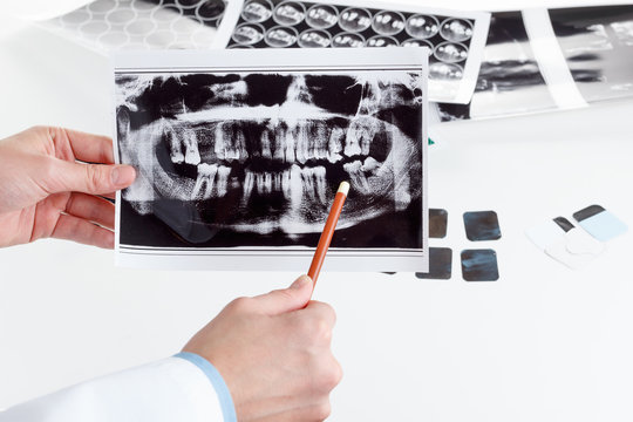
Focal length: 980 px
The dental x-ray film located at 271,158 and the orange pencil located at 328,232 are 9.7 cm apart.
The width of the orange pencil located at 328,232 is 0.6 cm.
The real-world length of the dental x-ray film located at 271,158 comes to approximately 21.5 cm.
